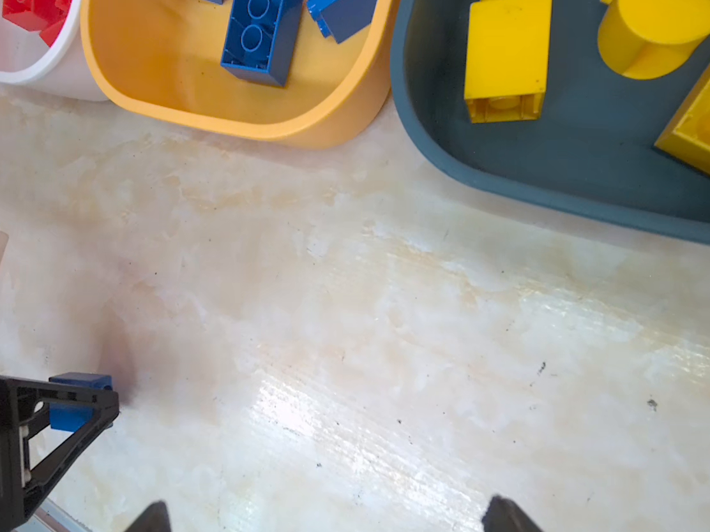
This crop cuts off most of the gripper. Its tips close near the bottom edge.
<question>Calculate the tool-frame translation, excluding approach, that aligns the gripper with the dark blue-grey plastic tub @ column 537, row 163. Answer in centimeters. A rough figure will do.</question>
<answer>10 right and 4 up</answer>
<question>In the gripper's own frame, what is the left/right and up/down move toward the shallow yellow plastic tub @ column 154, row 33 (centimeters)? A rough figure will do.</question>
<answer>10 left and 10 up</answer>
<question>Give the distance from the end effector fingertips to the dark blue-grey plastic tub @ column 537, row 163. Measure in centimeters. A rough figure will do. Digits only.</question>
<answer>18</answer>
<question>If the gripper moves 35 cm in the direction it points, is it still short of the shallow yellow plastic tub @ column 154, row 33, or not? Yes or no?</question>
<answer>No.</answer>
